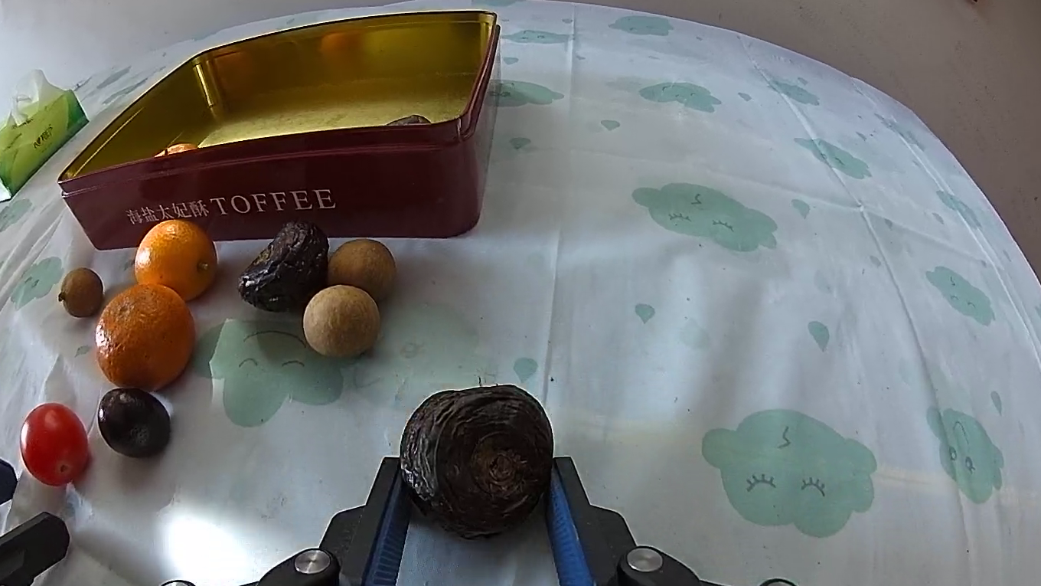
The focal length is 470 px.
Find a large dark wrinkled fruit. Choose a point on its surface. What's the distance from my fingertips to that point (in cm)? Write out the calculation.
Where the fingertips would meet: at (480, 482), depth ≈ 12.9 cm
Large dark wrinkled fruit: at (476, 448), depth ≈ 10.8 cm
Ahead = object depth − fingertip depth = 10.8 − 12.9 = -2.1 cm
Right of the fingertips ≈ -0.1 cm
Down from the fingertips ≈ -1.4 cm
Distance = √(ahead² + right² + down²) = √((-2.1)² + (-0.1)² + (-1.4)²) = 2.5 cm
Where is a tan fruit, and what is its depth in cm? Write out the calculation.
Position in the image: (340, 317)
Edges: (303, 321), (380, 321)
Size in pixels = 380 − 303 = 77 px
True size ≈ 2.5 cm
Depth = focal length × true size / size in pixels = 470 × 2.5 / 77 = 15.3 cm
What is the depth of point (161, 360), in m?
0.140
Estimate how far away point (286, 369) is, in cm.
15.5
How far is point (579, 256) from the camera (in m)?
0.180
